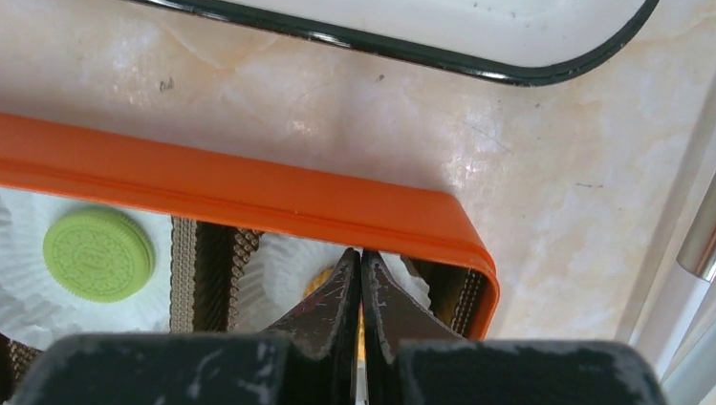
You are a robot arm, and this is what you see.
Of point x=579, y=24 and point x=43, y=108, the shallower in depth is point x=579, y=24.
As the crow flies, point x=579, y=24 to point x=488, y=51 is 3.4 centimeters.
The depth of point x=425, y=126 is 17.3 centimeters.
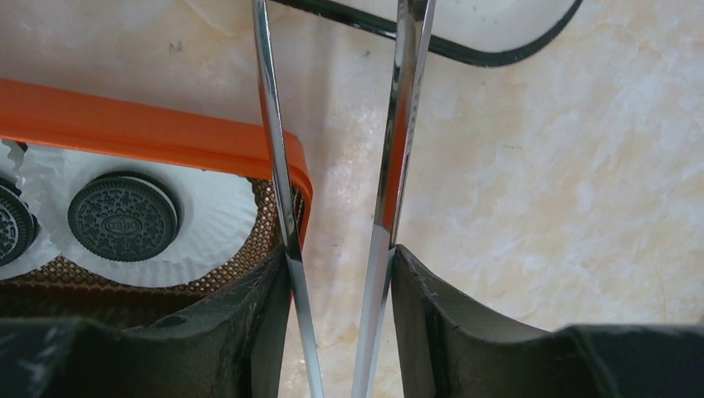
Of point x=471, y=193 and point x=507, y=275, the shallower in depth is point x=471, y=193.
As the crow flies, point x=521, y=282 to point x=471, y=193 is 9.5 centimeters.
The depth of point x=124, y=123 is 13.9 centimeters.
